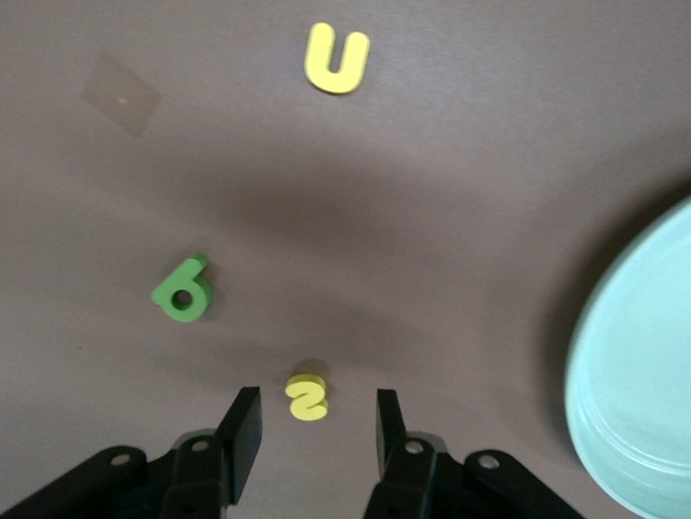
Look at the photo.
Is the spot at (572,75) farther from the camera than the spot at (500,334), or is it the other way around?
The farther one is the spot at (500,334).

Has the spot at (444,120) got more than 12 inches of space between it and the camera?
No

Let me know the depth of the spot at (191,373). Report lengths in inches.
Estimated at 8.9 inches.

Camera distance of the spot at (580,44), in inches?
Estimated at 6.8 inches.

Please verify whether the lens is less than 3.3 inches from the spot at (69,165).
No

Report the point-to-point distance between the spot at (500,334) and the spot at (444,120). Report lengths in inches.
Around 4.3 inches.

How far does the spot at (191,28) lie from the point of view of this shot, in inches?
Approximately 6.9 inches.

